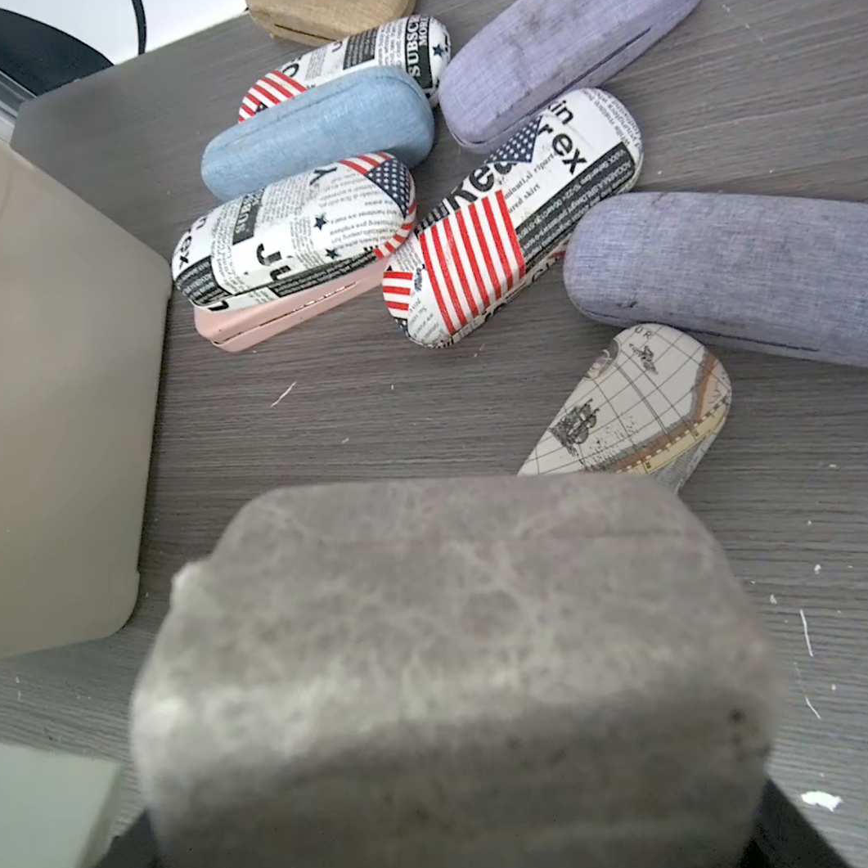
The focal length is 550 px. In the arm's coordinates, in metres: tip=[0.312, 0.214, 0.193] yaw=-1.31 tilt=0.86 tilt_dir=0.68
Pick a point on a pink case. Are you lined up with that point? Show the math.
Pink case: pixel (236, 329)
Spot straight below the gripper: (641, 642)
Error right in the picture ≈ -0.239 m
Error up in the picture ≈ 0.171 m
Picture right, in the arm's axes = (cos(yaw), sin(yaw)) = (cos(-1.31), sin(-1.31)) = (0.258, -0.966)
Picture up, in the arm's axes = (-sin(yaw), cos(yaw)) = (0.966, 0.258)
Move = error right · picture right + error up · picture up = -0.239 · (0.258, -0.966) + 0.171 · (0.966, 0.258) = (0.104, 0.275) m
New position = tip + move = (0.312, 0.214) + (0.104, 0.275) = (0.416, 0.489) m
Distance to move = √(0.104² + 0.275²) = 0.294 m
Lined up (within 0.02 m)? 0.294 ≥ 0.02, so no
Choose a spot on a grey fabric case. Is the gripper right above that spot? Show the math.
Grey fabric case: pixel (803, 277)
Spot straight below the gripper: (641, 642)
Error right in the picture ≈ 0.081 m
Error up in the picture ≈ 0.133 m
Picture right, in the arm's axes = (cos(yaw), sin(yaw)) = (cos(-1.31), sin(-1.31)) = (0.258, -0.966)
Picture up, in the arm's axes = (-sin(yaw), cos(yaw)) = (0.966, 0.258)
Move = error right · picture right + error up · picture up = 0.081 · (0.258, -0.966) + 0.133 · (0.966, 0.258) = (0.149, -0.044) m
New position = tip + move = (0.312, 0.214) + (0.149, -0.044) = (0.461, 0.170) m
Distance to move = √(0.149² + (-0.044)²) = 0.155 m
Lined up (within 0.02 m)? 0.155 ≥ 0.02, so no
